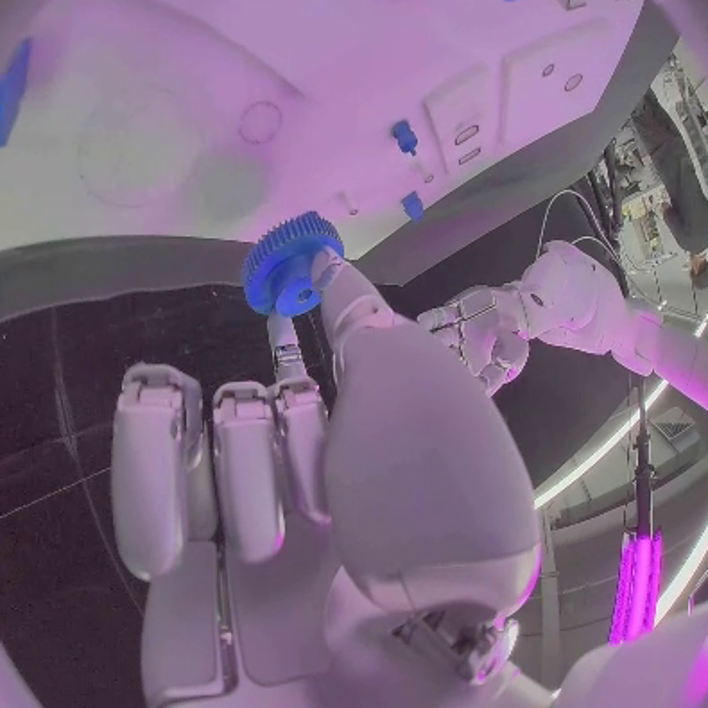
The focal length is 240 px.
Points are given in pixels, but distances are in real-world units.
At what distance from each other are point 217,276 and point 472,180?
321 millimetres

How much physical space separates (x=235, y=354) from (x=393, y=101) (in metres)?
0.73

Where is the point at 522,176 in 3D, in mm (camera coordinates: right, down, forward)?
(274, -232, 299)

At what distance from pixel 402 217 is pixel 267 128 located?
0.23m

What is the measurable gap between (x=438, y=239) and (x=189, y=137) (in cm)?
46.2

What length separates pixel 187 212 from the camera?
4.94 inches

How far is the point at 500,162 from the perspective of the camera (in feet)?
0.78

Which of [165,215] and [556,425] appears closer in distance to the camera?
[165,215]

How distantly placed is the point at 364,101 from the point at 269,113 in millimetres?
58

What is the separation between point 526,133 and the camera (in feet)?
0.60

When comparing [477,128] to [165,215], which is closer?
[165,215]

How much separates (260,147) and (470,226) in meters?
0.48

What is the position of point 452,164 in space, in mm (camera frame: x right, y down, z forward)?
(99, -153, 203)

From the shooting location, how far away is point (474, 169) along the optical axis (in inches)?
9.16

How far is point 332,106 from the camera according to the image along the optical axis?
11.2 cm

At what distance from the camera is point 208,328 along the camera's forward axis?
665 millimetres

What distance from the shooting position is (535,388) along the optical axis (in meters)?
0.96

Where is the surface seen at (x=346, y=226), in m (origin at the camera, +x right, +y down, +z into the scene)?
(-0.008, -0.115, 0.259)

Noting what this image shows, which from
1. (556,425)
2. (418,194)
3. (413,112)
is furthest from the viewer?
(556,425)

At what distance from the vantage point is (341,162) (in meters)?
0.16

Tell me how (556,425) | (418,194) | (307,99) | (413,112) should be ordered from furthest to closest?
(556,425) → (418,194) → (413,112) → (307,99)

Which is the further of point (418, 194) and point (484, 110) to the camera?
point (418, 194)

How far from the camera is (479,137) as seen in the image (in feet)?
0.57
